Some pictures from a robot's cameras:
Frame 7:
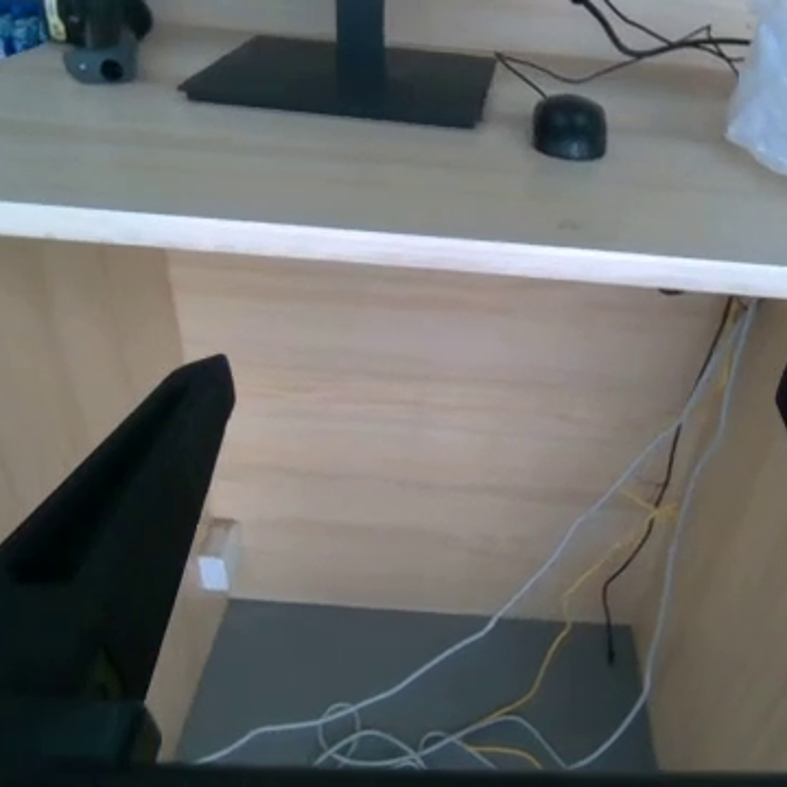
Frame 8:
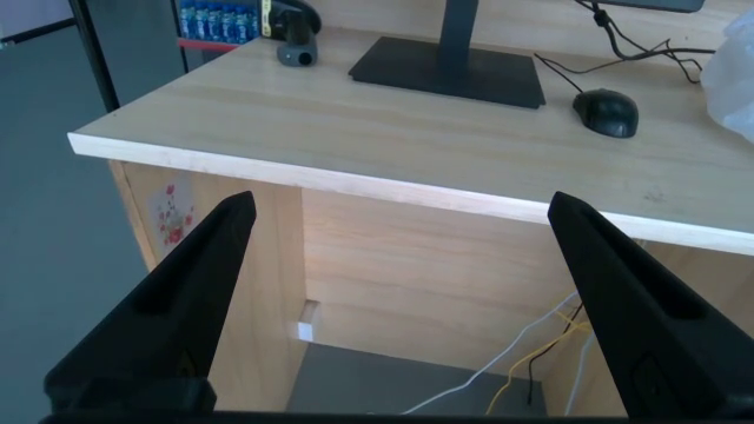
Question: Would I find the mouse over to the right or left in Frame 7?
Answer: right

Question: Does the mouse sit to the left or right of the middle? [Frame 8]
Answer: right

